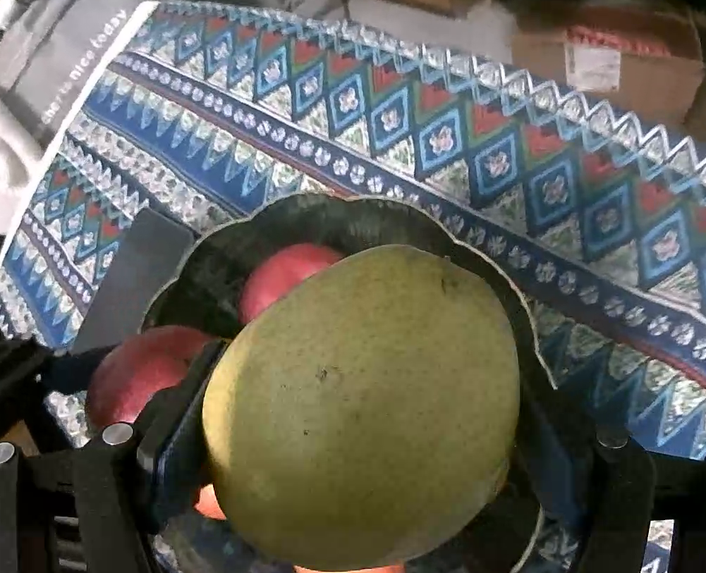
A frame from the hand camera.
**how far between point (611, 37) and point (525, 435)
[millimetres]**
Around 610 mm

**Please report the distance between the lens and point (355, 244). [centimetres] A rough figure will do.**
Around 22 cm

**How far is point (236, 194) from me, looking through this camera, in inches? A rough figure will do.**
Around 12 in

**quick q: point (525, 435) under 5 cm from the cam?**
No

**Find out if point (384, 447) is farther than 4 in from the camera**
No

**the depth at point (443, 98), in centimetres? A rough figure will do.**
Around 24 cm

